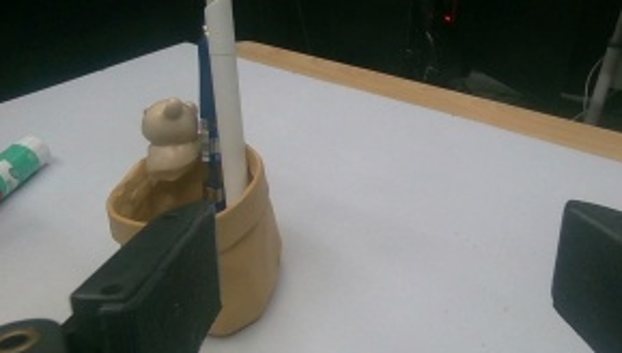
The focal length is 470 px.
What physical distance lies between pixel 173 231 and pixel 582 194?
325 millimetres

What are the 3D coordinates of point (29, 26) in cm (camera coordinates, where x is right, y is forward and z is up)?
(-57.7, 100.2, 30.6)

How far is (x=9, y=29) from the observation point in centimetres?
96.9

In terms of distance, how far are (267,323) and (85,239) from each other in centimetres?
14.7

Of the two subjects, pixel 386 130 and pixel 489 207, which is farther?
pixel 386 130

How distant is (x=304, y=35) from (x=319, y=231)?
138.9 centimetres

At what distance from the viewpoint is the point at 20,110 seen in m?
0.488

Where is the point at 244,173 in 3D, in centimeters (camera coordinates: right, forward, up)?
(-3.4, 24.1, 0.1)

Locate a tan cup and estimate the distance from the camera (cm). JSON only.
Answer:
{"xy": [237, 252], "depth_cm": 21.4}

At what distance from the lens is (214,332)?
0.760ft

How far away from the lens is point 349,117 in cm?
44.5

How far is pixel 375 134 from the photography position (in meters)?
0.415

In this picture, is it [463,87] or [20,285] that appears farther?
[463,87]

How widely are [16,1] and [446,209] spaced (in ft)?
3.303

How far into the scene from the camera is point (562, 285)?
0.296 ft

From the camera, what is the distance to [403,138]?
0.405 metres

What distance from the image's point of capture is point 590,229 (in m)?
0.082

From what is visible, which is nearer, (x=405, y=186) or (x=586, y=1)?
(x=405, y=186)
